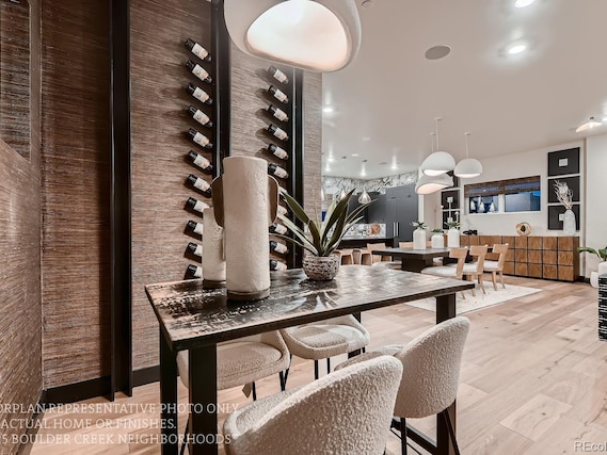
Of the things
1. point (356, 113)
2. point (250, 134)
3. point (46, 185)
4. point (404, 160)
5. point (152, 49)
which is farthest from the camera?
point (404, 160)

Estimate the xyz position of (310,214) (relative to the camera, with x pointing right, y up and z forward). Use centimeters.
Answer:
(6, 11, 274)

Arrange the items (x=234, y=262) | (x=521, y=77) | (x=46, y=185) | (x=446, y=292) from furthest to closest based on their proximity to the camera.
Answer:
1. (x=521, y=77)
2. (x=46, y=185)
3. (x=446, y=292)
4. (x=234, y=262)

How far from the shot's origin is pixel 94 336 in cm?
190

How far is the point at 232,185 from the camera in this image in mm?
920

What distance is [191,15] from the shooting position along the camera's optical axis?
7.36ft

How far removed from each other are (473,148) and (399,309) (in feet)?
15.1

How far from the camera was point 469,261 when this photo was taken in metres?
6.48

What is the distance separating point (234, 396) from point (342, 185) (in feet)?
28.2

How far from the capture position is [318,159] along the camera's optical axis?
2822mm

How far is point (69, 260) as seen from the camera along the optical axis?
182 centimetres

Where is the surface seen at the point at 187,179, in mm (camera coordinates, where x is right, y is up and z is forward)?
(-832, 343, 2202)

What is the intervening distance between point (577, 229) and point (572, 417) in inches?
236

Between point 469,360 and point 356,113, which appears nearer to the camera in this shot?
point 469,360

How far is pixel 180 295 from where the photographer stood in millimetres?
1040

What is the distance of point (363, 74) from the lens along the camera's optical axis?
3465mm

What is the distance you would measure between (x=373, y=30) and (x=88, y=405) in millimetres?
3435

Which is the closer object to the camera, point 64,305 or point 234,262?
point 234,262

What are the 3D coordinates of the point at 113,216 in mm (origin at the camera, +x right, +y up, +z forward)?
(-1177, 66, 1902)

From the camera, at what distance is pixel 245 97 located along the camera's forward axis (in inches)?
97.2

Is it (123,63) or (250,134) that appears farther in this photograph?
(250,134)

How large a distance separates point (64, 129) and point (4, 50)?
1.48ft

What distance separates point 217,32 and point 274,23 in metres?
1.41
